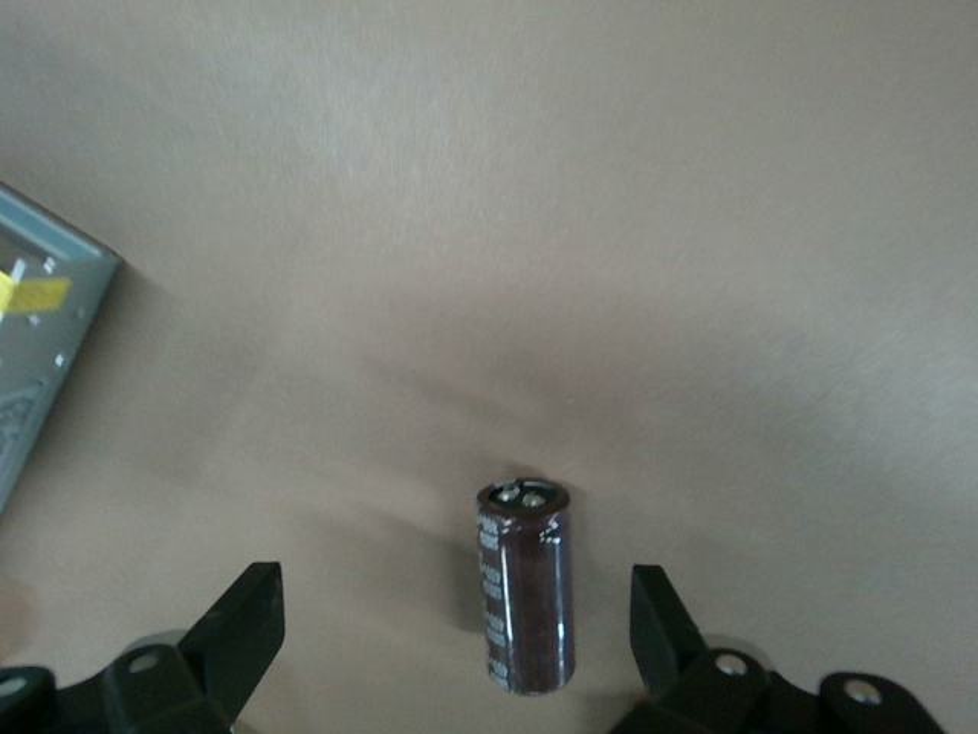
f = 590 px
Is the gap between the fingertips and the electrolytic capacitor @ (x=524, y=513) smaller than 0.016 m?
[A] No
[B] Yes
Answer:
[A]
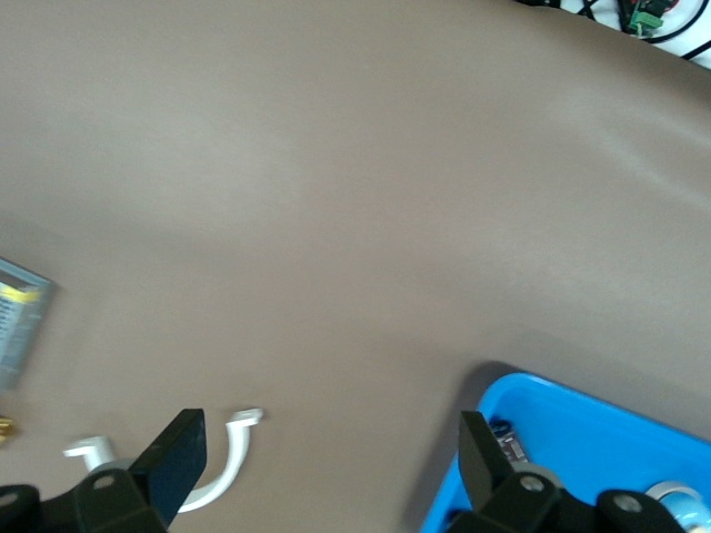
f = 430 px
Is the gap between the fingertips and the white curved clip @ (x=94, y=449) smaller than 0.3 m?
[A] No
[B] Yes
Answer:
[A]
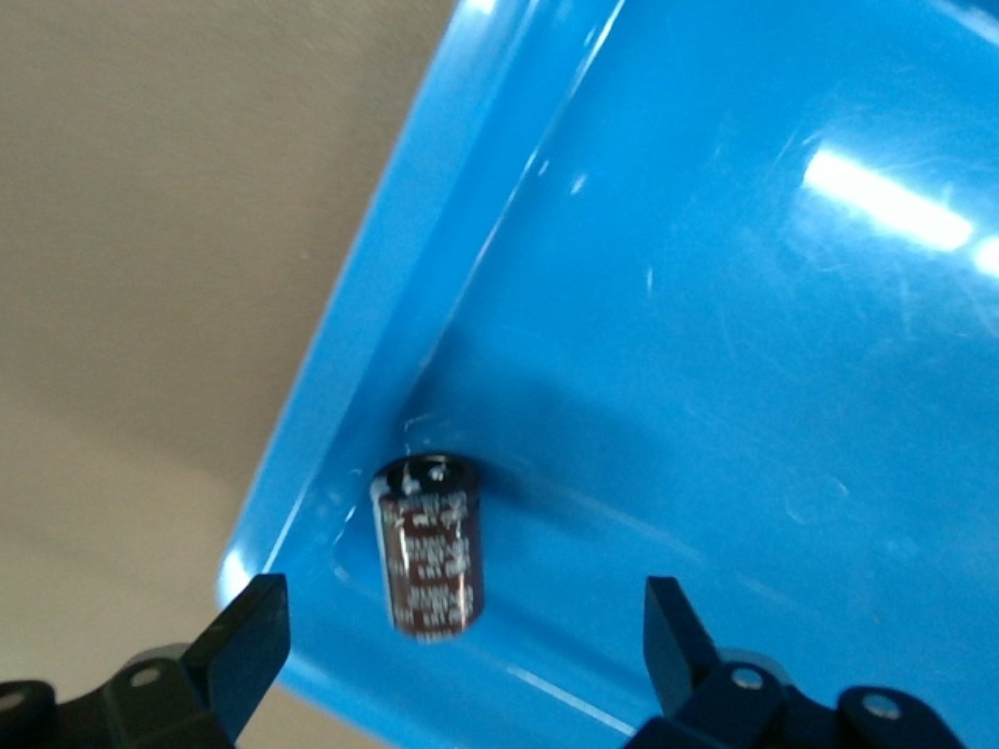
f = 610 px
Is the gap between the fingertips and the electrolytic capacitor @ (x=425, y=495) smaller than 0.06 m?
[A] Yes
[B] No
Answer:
[A]
